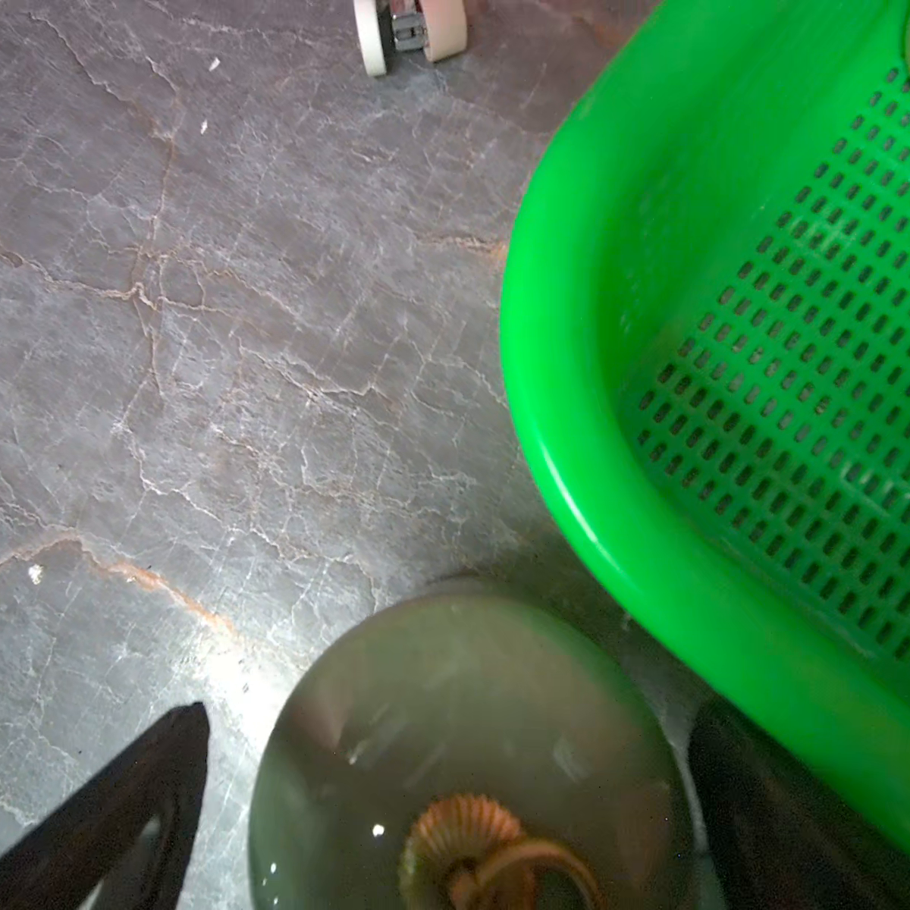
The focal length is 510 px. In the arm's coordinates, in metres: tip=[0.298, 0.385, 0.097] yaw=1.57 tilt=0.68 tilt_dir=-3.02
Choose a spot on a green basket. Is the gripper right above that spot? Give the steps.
Green basket: at (795, 481)
Where the gripper would land: (442, 738)
Offset right in the image ≈ 0.116 m
Offset up in the image ≈ 0.057 m
Image right, in the arm's axes = (cos(yaw), sin(yaw)) = (cos(1.57), sin(1.57)) = (0.001, 1.000)
Image up, in the arm's axes = (-sin(yaw), cos(yaw)) = (-1.000, 0.001)
Move = offset right × image right + offset up × image up = 0.116 × (0.001, 1.000) + 0.057 × (-1.000, 0.001) = (-0.057, 0.116) m
Target = tip + move = (0.298, 0.385) + (-0.057, 0.116) = (0.241, 0.501) m
Length of the move = √((-0.057)² + 0.116²) = 0.129 m
Lined up (within 0.02 m)? 0.129 ≥ 0.02, so no
